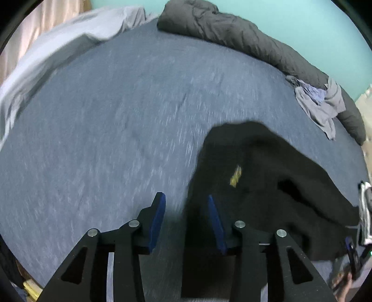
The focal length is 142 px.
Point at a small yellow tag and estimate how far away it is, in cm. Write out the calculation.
Position in the image: (235, 178)
Edge pixels: (231, 186), (241, 166)
Apparent size = √((241 - 231)² + (186 - 166)²) = 22 px
Actual size ≈ 3.2 cm
Depth = focal length × actual size / apparent size = 142 × 3.2 / 22 = 20.7 cm
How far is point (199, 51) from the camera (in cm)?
44.5
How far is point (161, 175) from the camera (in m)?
0.206
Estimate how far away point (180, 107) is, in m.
0.277
